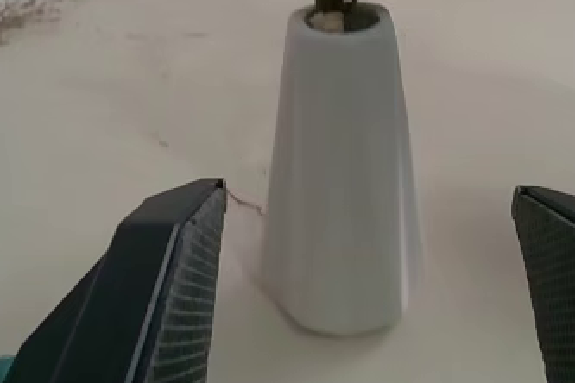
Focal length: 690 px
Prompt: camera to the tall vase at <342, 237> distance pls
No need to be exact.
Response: 28 cm or so.

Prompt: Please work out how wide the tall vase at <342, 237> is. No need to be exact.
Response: Close to 6 cm.

